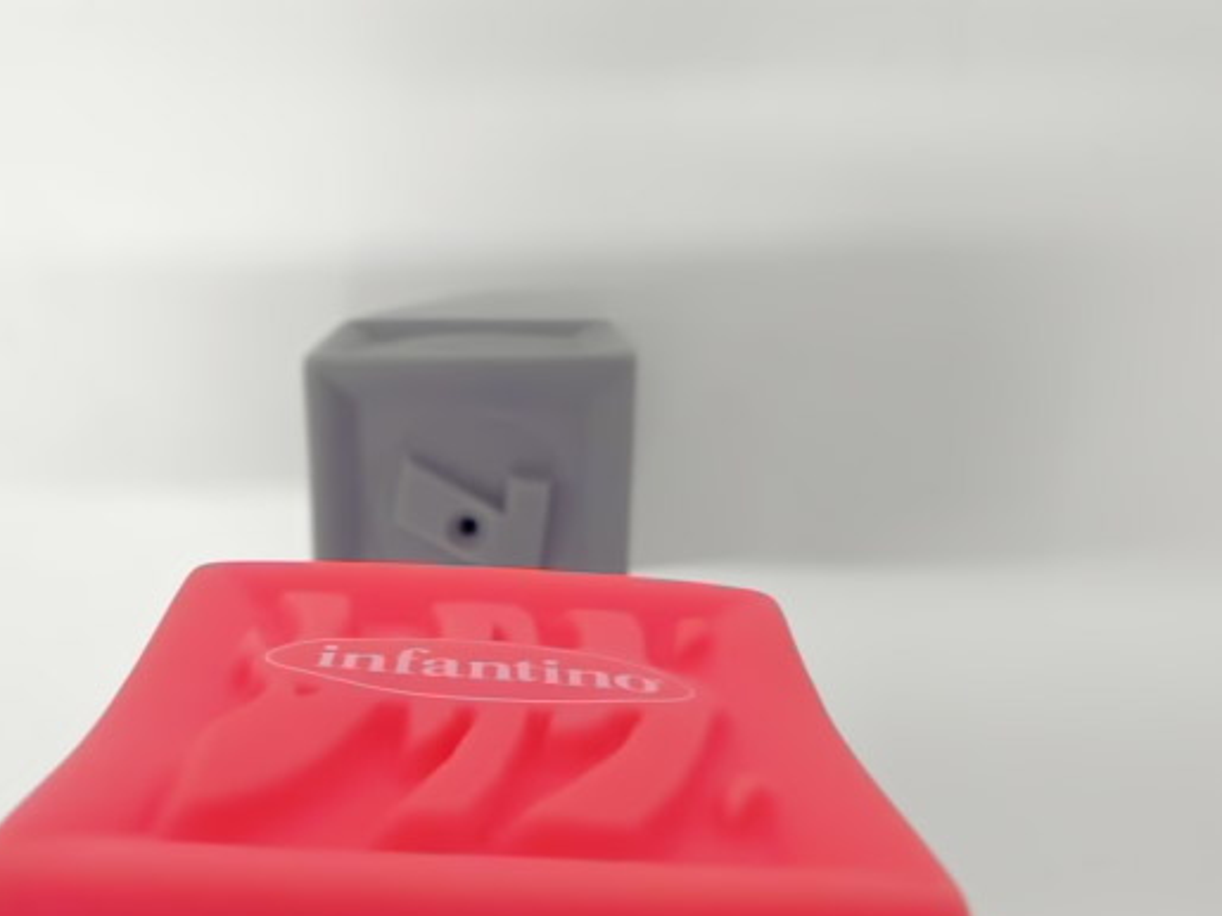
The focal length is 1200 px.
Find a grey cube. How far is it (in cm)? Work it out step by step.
Pixel: (471, 437)
Edges: (308, 431), (628, 446)
Size in pixels = √((628 - 308)² + (446 - 431)²) = 320 px
Actual size ≈ 5.3 cm
Distance from the camera = focal length · actual size / size in pixels = 1200 · 5.3 / 320 = 19.9 cm
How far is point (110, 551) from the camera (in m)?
0.26
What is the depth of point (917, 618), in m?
0.26
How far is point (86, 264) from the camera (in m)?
0.24
